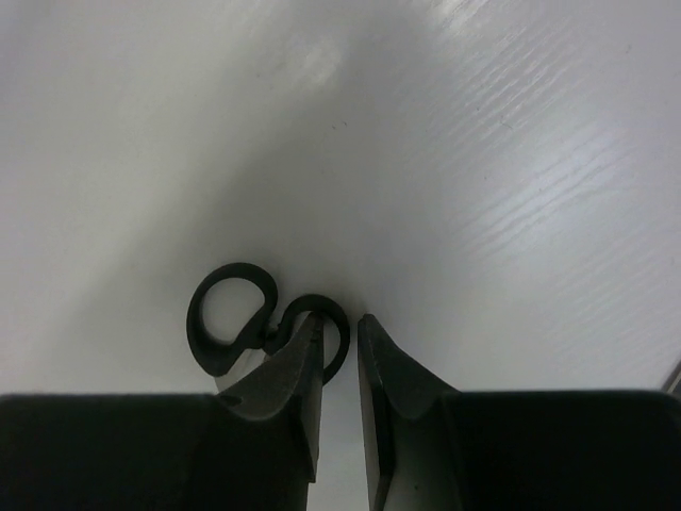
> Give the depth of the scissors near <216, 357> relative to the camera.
156mm.
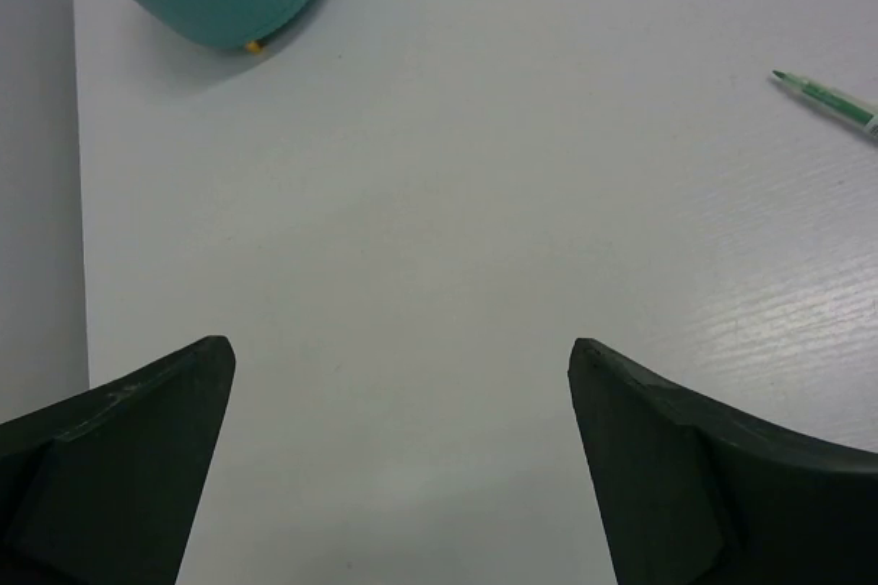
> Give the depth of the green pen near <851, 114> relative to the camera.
242mm.
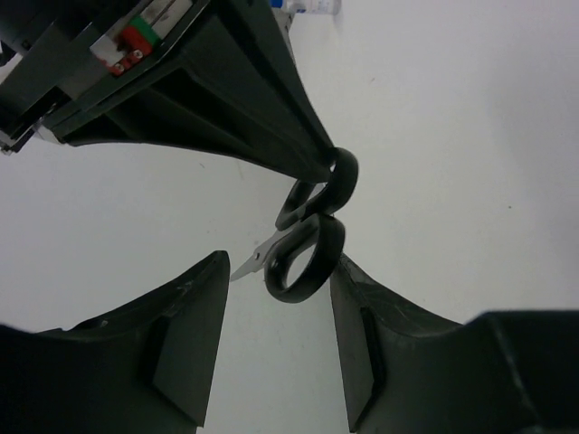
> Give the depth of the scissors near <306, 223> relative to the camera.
133mm.
